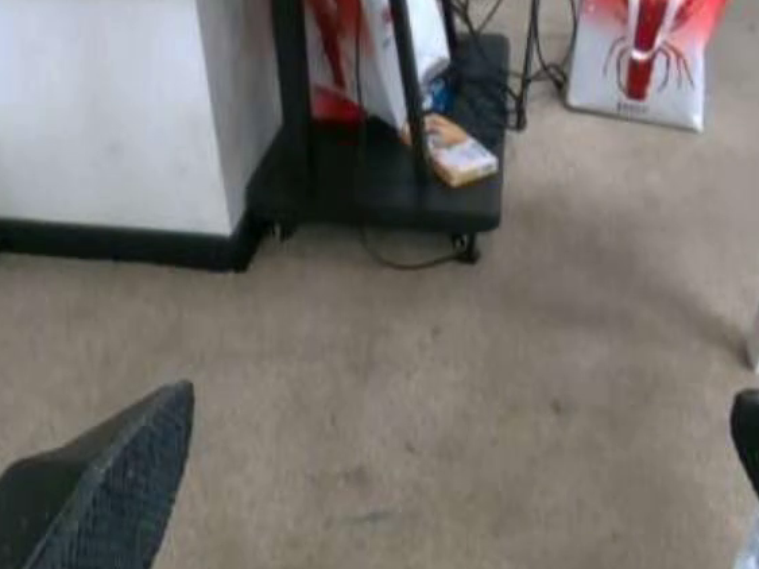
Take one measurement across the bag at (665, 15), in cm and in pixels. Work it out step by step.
Real size ≈ 25.8 cm
Edge pixels: (583, 0), (714, 24)
Apparent size = √((714 − 583)² + (24 − 0)²) = 133 px
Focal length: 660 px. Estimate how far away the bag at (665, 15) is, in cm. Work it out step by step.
Distance = focal length × real size ÷ apparent size = 660 × 25.8 ÷ 133 = 128.0 cm
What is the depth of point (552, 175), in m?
1.272
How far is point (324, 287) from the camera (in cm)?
104.1
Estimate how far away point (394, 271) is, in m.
1.073
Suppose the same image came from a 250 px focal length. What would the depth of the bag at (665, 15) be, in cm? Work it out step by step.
Distance = focal length × real size ÷ apparent size = 250 × 25.8 ÷ 133 = 48.5 cm
